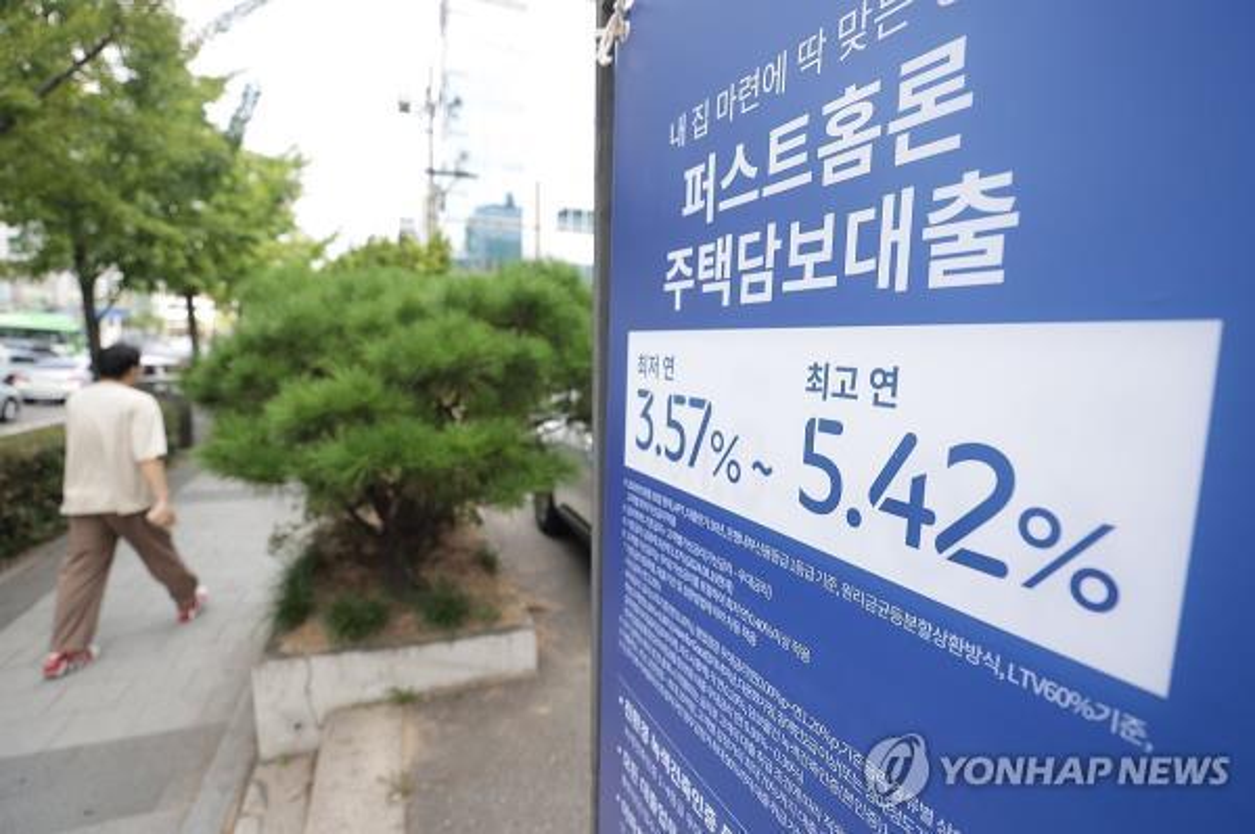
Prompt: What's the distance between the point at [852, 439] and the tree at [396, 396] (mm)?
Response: The tree at [396, 396] lies at a distance from the point at [852, 439] of about 2503mm.

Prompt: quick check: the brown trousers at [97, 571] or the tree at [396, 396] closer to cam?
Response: The brown trousers at [97, 571] and the tree at [396, 396] differ in depth, and the closer of them is the tree.

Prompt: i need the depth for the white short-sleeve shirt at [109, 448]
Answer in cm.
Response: The distance between the lens and the white short-sleeve shirt at [109, 448] is 418.3cm.

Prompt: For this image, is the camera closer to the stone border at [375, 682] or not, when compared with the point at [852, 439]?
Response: No

